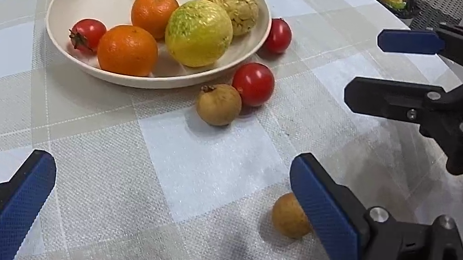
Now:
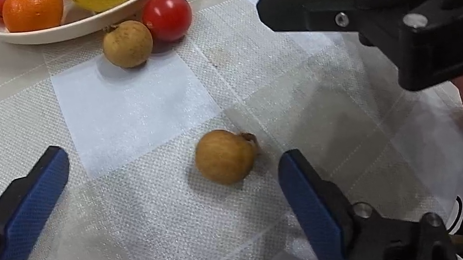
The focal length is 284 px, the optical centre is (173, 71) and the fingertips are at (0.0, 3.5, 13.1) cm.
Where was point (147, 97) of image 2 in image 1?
[230, 154]
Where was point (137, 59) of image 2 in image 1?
[227, 120]
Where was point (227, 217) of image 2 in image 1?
out of view
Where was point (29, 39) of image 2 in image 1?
[122, 80]
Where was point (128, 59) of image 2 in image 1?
[221, 119]
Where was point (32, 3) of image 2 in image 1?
[131, 47]
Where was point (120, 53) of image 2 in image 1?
[215, 113]
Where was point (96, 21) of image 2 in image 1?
[194, 78]
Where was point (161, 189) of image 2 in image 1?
[237, 236]
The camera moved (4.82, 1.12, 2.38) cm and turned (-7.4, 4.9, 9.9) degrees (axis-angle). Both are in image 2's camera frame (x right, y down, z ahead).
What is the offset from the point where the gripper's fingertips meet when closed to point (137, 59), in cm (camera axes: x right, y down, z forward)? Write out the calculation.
Same point in image 1: (227, 120)
Lens distortion: small
Corrected for the turn = (227, 120) rotated by (7.4, -4.9, -9.9) degrees = (206, 75)
Shift in x = 206 − 137 = 69 px
Pixels from centre = 206 − 173 = 33 px
Depth = (focal length × move right − pixels from centre × move ahead) / shift = (284 × 4.82 − 33 × 2.38) / 69 = (1368.88 − 78.54) / 69 = 1290.34 / 69 = 18.7 cm
Right of the camera = (x − centre x) × depth / focal length = (137 − 173) × 18.7 / 284 = -2.4 cm
Down from the camera = (y − centre y) × depth / focal length = (59 − 71) × 18.7 / 284 = -0.8 cm
Offset = (right, down, depth) − fingertips = (-2.4, -0.8, 18.7) − (0.0, 3.5, 13.1) = (-2.4, -4.3, 5.6) cm
Between the fingers? no
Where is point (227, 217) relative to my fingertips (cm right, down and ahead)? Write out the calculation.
Same point in image 1: out of view, so can't triangulate
Estimated depth ≈ 13.3 cm
Right of the camera ≈ 2.9 cm
Down from the camera ≈ 7.7 cm
Offset = (right, down, depth) − fingertips = (2.9, 7.7, 13.3) − (0.0, 3.5, 13.1) = (2.9, 4.2, 0.2) cm
Between the fingers? no
